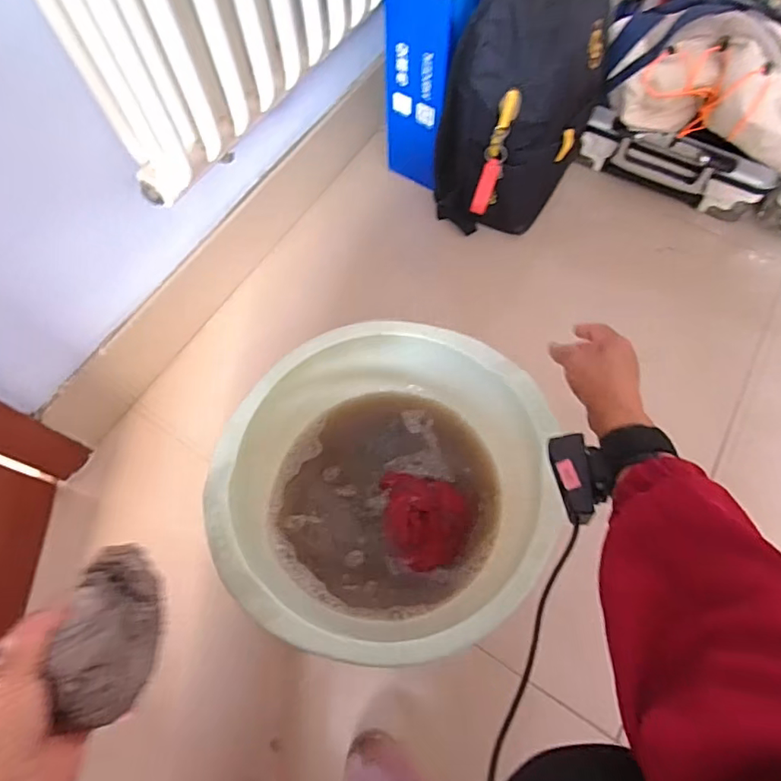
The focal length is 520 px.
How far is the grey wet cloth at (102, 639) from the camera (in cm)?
33.9
